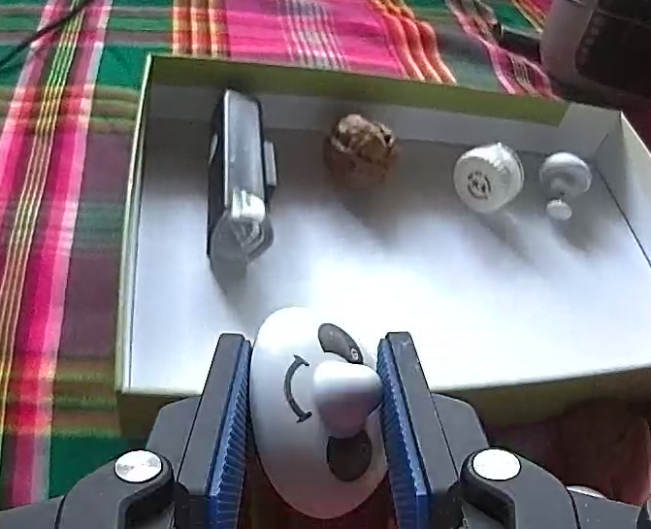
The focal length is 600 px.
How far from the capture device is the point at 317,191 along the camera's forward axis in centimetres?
24.3

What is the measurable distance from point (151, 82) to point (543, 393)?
18.9 centimetres

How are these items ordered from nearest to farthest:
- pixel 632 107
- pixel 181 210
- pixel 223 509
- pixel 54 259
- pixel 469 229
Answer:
pixel 223 509 → pixel 54 259 → pixel 181 210 → pixel 469 229 → pixel 632 107

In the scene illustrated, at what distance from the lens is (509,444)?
0.191 meters

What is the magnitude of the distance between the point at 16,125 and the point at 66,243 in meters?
0.071

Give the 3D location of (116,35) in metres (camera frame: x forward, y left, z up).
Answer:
(0.280, 0.108, 0.117)

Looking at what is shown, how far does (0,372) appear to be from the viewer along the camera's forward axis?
166 millimetres

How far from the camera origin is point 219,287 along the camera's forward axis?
20.4cm

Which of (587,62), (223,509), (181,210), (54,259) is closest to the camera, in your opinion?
(223,509)

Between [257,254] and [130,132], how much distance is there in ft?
0.276

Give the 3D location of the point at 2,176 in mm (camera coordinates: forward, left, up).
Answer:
(211, 128, 32)

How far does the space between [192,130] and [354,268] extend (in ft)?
0.303

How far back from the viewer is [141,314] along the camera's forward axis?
18.9 cm

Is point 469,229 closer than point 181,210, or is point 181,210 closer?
point 181,210

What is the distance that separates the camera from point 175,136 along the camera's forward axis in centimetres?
24.3

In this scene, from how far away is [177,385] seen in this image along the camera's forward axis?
7.00 inches

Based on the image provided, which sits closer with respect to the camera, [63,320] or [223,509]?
[223,509]

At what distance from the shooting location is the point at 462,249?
24.3 centimetres

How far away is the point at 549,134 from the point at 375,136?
11.1cm

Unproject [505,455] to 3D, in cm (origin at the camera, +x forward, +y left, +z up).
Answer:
(8.2, -2.6, -2.9)

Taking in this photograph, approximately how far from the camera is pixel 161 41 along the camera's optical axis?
11.19 inches

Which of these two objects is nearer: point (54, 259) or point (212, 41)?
point (54, 259)

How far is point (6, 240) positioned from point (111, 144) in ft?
0.207
